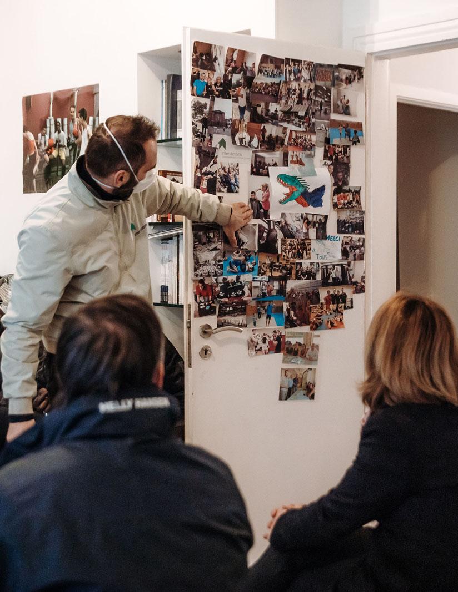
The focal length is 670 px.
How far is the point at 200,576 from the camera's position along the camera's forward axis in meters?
0.98

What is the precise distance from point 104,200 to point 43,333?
1.53 ft

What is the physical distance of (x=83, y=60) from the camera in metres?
3.24

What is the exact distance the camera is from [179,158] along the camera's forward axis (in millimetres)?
3043

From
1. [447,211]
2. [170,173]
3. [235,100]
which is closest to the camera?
[235,100]

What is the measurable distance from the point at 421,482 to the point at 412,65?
2.49 m

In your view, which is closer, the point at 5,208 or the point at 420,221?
the point at 5,208

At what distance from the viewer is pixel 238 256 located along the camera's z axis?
101 inches

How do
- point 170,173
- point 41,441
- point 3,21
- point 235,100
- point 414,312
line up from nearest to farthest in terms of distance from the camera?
point 41,441
point 414,312
point 235,100
point 170,173
point 3,21

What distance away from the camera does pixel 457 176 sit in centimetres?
427

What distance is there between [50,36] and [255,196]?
1580mm

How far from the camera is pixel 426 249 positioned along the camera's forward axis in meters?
4.40

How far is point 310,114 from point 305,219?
412 millimetres

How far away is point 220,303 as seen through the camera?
99.1 inches

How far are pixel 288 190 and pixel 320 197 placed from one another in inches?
6.0

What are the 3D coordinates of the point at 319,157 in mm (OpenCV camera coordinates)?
(360, -554, 2680)

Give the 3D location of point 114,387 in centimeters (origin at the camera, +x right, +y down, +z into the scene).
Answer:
(-18, 14, 104)

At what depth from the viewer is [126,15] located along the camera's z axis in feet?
10.1

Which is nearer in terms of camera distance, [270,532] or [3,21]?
[270,532]

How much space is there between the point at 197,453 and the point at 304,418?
65.4 inches

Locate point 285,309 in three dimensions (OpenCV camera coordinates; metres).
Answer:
(0.22, 0.05, 2.64)

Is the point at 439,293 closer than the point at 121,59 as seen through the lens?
No

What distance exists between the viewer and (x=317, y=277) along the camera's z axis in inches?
106
